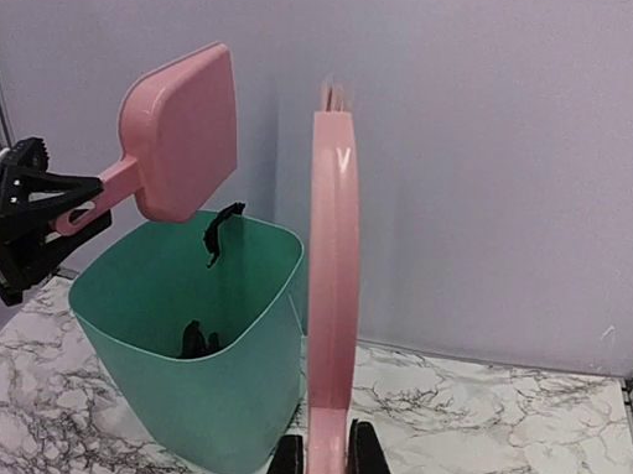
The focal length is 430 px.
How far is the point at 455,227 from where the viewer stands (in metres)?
0.531

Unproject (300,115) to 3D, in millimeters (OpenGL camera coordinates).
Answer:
(-19, 149, -511)

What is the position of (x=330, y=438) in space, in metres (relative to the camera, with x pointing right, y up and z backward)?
(0.003, -0.042, -0.082)

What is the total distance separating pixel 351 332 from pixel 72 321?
0.778 m

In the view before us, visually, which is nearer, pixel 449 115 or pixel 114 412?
pixel 449 115

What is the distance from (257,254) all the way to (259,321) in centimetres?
16.5

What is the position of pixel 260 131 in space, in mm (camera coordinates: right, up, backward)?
(-72, 136, -537)

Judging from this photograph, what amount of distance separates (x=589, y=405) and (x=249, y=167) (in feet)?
2.034

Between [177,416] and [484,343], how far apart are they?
46.1cm

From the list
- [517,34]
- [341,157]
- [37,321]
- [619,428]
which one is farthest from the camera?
[37,321]

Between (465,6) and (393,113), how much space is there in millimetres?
150

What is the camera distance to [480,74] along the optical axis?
423mm

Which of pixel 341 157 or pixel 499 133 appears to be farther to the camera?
pixel 499 133

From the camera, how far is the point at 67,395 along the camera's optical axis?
1.828 ft

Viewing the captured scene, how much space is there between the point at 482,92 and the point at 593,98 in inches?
5.25

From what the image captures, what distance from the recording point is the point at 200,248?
52.9cm

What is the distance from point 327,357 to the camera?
0.082m

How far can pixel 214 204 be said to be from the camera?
61.9cm

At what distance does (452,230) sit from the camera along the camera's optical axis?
1.752ft

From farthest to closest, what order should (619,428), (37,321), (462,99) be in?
(37,321) > (619,428) > (462,99)

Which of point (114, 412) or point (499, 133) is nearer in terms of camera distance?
point (499, 133)

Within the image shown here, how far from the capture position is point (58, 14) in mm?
515

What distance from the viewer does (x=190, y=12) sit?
47.2cm
